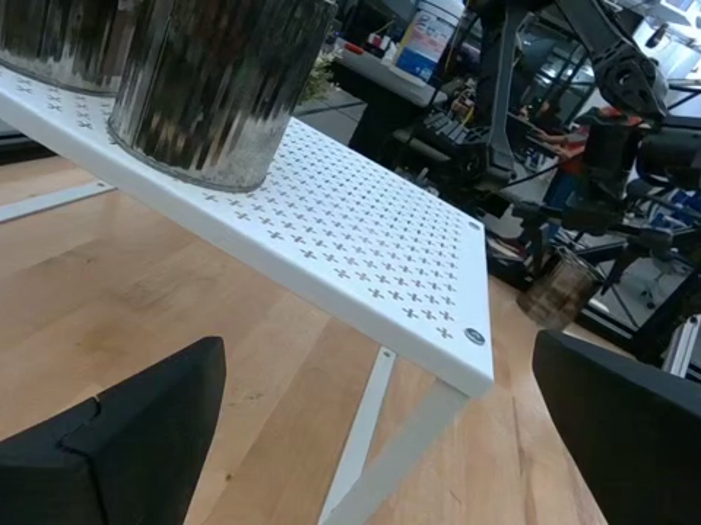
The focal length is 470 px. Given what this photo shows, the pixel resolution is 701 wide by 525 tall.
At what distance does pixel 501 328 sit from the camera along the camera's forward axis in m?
0.588

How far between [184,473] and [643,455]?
7.7 centimetres

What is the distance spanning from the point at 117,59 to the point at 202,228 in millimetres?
113

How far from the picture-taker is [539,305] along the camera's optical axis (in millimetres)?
655

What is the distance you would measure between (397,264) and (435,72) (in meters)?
1.175

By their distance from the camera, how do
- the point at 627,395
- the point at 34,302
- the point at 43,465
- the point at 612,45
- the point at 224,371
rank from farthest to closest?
the point at 612,45 > the point at 34,302 > the point at 224,371 > the point at 627,395 > the point at 43,465

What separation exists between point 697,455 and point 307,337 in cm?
33.8

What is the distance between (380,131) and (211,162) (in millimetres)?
945

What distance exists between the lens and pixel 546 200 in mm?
665

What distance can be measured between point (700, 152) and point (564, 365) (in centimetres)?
55.1

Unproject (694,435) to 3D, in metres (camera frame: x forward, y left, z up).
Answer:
(0.066, -0.047, -0.024)

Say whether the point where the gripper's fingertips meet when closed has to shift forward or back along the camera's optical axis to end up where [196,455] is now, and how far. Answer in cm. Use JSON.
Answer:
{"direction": "back", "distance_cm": 2.1}

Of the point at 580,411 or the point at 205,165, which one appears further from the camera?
the point at 205,165

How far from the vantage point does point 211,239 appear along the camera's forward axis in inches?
7.56

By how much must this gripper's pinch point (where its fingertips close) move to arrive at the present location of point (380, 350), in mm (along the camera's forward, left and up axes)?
(311, -20, -58)

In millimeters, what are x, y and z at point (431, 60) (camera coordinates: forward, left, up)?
(1262, -214, 536)

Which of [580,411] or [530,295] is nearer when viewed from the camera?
[580,411]

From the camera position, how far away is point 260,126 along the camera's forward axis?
20.1cm

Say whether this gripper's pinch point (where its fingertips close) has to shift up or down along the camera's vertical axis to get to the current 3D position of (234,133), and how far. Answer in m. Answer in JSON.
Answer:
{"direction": "up", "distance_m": 0.074}

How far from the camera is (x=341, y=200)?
0.272 meters

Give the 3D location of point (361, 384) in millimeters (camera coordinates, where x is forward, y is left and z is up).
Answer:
(372, -8, -96)

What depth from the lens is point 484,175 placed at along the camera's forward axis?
69.7 centimetres

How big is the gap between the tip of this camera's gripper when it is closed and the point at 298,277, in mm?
84

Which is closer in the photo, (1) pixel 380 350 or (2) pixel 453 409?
(2) pixel 453 409

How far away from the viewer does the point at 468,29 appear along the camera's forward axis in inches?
47.48

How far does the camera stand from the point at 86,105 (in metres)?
0.219

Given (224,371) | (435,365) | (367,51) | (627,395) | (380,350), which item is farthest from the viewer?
(367,51)
